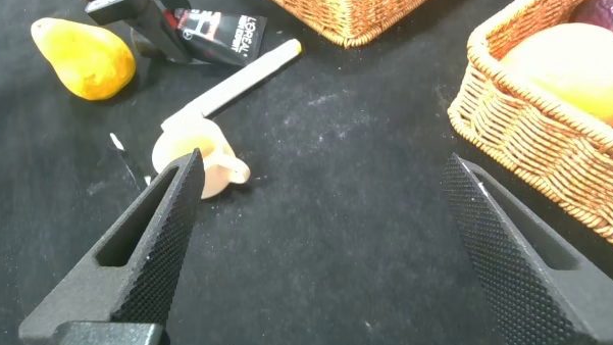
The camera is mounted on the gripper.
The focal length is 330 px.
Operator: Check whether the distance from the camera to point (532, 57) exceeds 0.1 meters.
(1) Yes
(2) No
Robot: (1) Yes
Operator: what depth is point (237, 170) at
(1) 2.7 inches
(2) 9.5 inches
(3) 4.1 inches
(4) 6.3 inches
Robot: (2) 9.5 inches
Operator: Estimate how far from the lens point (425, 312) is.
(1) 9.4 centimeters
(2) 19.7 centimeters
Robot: (2) 19.7 centimeters
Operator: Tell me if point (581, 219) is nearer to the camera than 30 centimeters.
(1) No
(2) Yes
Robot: (2) Yes
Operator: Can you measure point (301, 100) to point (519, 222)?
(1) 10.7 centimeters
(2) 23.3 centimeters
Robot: (2) 23.3 centimeters
